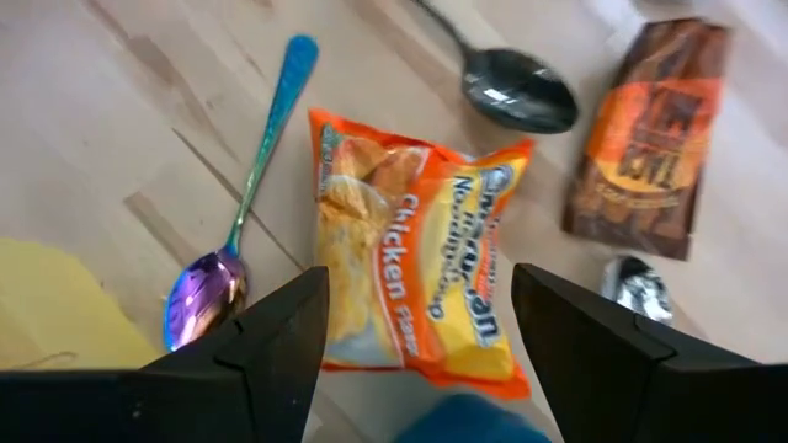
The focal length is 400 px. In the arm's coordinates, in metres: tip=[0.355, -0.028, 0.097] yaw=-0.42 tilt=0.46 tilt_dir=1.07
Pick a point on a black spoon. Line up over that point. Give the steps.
Black spoon: pixel (517, 96)
Going straight down, the gripper lands at: (412, 278)
Error right in the image ≈ 0.061 m
Error up in the image ≈ 0.095 m
Image right, in the arm's axes = (cos(yaw), sin(yaw)) = (cos(-0.42), sin(-0.42)) = (0.913, -0.408)
Image up, in the arm's axes = (-sin(yaw), cos(yaw)) = (0.408, 0.913)
Move = error right × image right + error up × image up = 0.061 × (0.913, -0.408) + 0.095 × (0.408, 0.913) = (0.094, 0.062) m
Target = tip + move = (0.355, -0.028) + (0.094, 0.062) = (0.449, 0.034) m
Length of the move = √(0.094² + 0.062²) = 0.113 m
Lined up already (within 0.02 m)? 0.113 ≥ 0.02, so no
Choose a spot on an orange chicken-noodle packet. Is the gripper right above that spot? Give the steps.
Orange chicken-noodle packet: pixel (413, 263)
Going straight down, the gripper lands at: (412, 278)
Error right in the image ≈ 0.001 m
Error up in the image ≈ 0.006 m
Image right, in the arm's axes = (cos(yaw), sin(yaw)) = (cos(-0.42), sin(-0.42)) = (0.913, -0.408)
Image up, in the arm's axes = (-sin(yaw), cos(yaw)) = (0.408, 0.913)
Move = error right × image right + error up × image up = 0.001 × (0.913, -0.408) + 0.006 × (0.408, 0.913) = (0.003, 0.005) m
Target = tip + move = (0.355, -0.028) + (0.003, 0.005) = (0.358, -0.023) m
Length of the move = √(0.003² + 0.005²) = 0.006 m
Lined up (within 0.02 m)? 0.006 < 0.02, so yes
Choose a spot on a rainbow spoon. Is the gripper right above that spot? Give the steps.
Rainbow spoon: pixel (240, 222)
Going straight down, the gripper lands at: (412, 278)
Error right in the image ≈ -0.087 m
Error up in the image ≈ 0.027 m
Image right, in the arm's axes = (cos(yaw), sin(yaw)) = (cos(-0.42), sin(-0.42)) = (0.913, -0.408)
Image up, in the arm's axes = (-sin(yaw), cos(yaw)) = (0.408, 0.913)
Move = error right × image right + error up × image up = -0.087 × (0.913, -0.408) + 0.027 × (0.408, 0.913) = (-0.068, 0.060) m
Target = tip + move = (0.355, -0.028) + (-0.068, 0.060) = (0.287, 0.032) m
Length of the move = √((-0.068)² + 0.060²) = 0.091 m
Lined up (within 0.02 m)? 0.091 ≥ 0.02, so no
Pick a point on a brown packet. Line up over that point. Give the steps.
Brown packet: pixel (647, 137)
Going straight down, the gripper lands at: (412, 278)
Error right in the image ≈ 0.134 m
Error up in the image ≈ 0.075 m
Image right, in the arm's axes = (cos(yaw), sin(yaw)) = (cos(-0.42), sin(-0.42)) = (0.913, -0.408)
Image up, in the arm's axes = (-sin(yaw), cos(yaw)) = (0.408, 0.913)
Move = error right × image right + error up × image up = 0.134 × (0.913, -0.408) + 0.075 × (0.408, 0.913) = (0.153, 0.014) m
Target = tip + move = (0.355, -0.028) + (0.153, 0.014) = (0.508, -0.014) m
Length of the move = √(0.153² + 0.014²) = 0.154 m
Lined up already (within 0.02 m)? 0.154 ≥ 0.02, so no
